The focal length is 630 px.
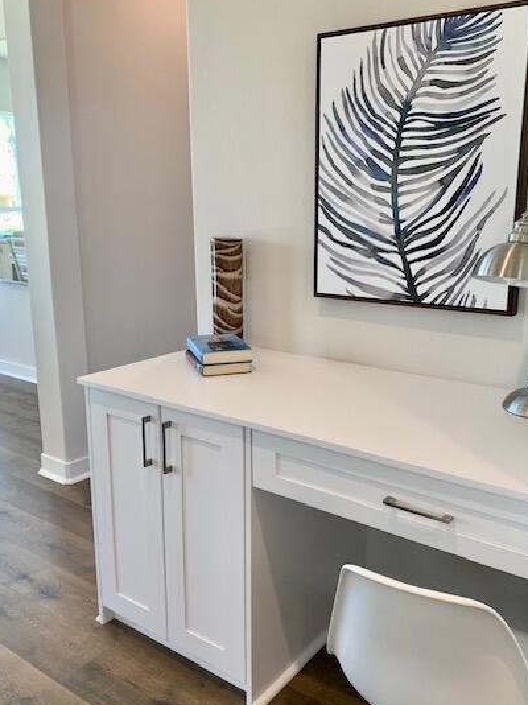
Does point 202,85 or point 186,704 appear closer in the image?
point 186,704

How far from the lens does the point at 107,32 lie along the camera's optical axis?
304 cm

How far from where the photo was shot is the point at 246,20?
6.57 feet

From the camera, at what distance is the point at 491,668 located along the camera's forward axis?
970 mm

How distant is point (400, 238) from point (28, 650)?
171 cm

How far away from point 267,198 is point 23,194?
1461mm

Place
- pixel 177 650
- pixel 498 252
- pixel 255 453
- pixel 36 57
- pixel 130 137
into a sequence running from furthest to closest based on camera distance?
pixel 130 137, pixel 36 57, pixel 177 650, pixel 255 453, pixel 498 252

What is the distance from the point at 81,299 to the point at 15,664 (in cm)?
168

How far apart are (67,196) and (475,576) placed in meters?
2.36

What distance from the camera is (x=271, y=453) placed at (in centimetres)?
154

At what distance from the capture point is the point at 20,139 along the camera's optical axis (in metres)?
2.89

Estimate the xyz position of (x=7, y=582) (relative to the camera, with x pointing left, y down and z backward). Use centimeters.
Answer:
(94, 85, -235)

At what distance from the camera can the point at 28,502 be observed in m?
2.96

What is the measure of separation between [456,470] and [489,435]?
22cm

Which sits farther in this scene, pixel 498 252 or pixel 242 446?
pixel 242 446

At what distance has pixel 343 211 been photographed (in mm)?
1884

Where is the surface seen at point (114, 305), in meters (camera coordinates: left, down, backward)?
(0.78, -0.25, -3.30)

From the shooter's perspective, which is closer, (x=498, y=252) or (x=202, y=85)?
(x=498, y=252)

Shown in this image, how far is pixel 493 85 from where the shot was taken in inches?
61.1

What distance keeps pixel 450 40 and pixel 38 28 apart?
1.94 meters

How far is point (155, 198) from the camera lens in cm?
344

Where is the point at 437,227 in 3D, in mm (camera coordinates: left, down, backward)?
(-480, -345, -1719)

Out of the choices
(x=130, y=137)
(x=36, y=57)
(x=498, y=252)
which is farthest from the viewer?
(x=130, y=137)
